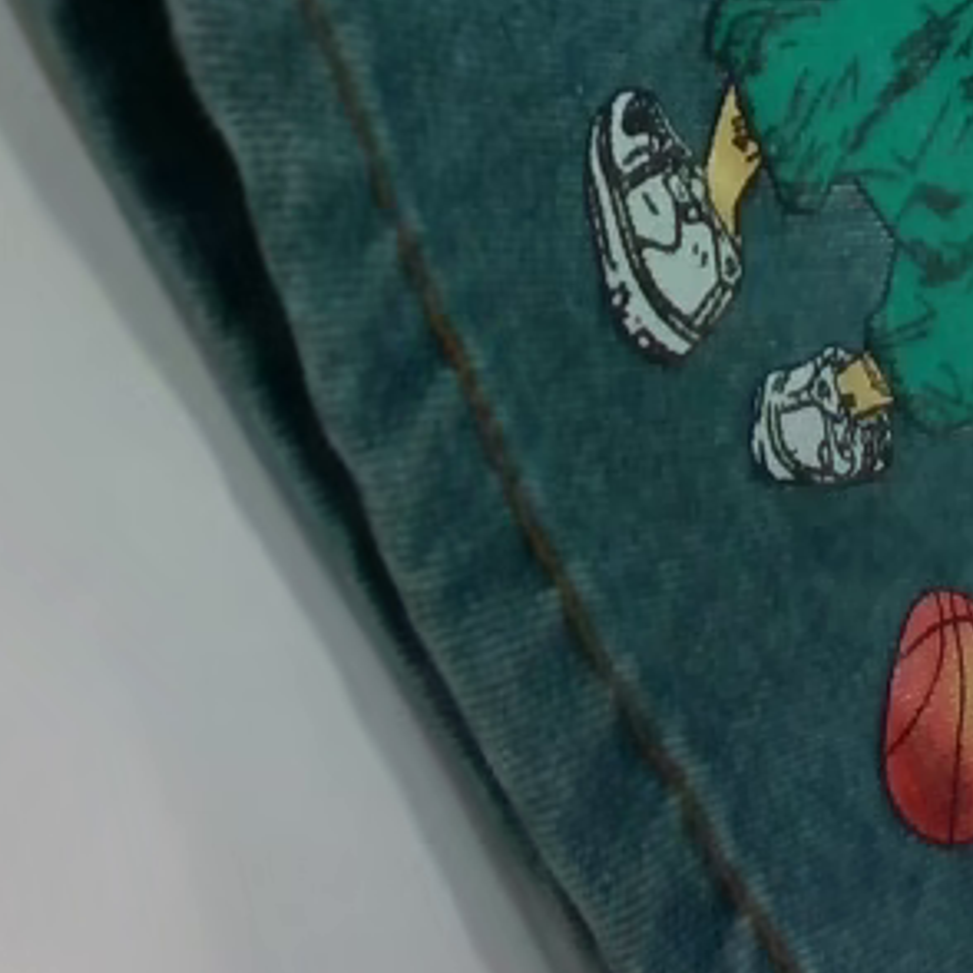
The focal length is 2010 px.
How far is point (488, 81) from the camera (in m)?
0.171
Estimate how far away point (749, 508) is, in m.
0.190
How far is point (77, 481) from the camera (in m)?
0.142
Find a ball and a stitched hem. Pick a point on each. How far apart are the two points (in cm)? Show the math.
Ball: at (964, 713), depth: about 20.8 cm
Stitched hem: at (382, 299), depth: about 16.0 cm
Offset across the image: about 7.0 cm
Depth offset = 20.8 - 16.0 = 4.8 cm
Total distance = sqrt(offset across the image^2 + depth offset^2) = sqrt(7.0^2 + 4.8^2) = 8.5 cm
